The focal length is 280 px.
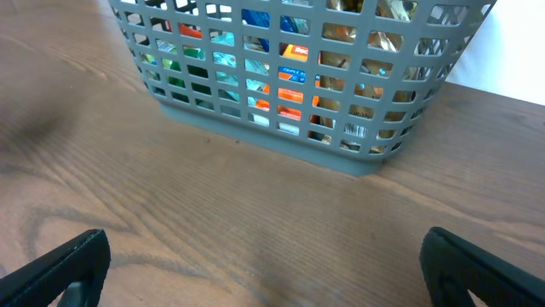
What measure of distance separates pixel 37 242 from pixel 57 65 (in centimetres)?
40.2

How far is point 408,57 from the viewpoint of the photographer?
0.212 m

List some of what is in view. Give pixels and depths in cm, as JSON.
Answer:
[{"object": "pale wall strip", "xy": [519, 68], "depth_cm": 47.0}, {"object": "container", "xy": [358, 153], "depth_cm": 30.1}]

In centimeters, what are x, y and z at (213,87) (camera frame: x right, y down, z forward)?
(-6.5, -7.5, 31.8)

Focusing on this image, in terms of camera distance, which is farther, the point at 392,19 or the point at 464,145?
the point at 464,145

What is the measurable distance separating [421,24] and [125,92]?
0.429 metres

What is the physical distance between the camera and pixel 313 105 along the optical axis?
0.285 m

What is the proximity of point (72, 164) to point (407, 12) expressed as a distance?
0.375 m

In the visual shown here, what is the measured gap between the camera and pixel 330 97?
0.873 ft

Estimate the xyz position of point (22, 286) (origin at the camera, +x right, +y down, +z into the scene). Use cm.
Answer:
(-5.4, 3.0, 6.0)

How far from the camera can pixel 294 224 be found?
277 mm

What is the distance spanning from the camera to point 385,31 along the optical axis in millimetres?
205

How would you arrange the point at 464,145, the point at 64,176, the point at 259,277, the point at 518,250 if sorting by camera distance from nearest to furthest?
1. the point at 259,277
2. the point at 518,250
3. the point at 64,176
4. the point at 464,145

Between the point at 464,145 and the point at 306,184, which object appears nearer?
the point at 306,184

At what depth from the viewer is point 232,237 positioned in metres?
0.264

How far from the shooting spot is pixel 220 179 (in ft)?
1.043

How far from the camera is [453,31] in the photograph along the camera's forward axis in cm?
19.5

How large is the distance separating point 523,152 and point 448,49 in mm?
290
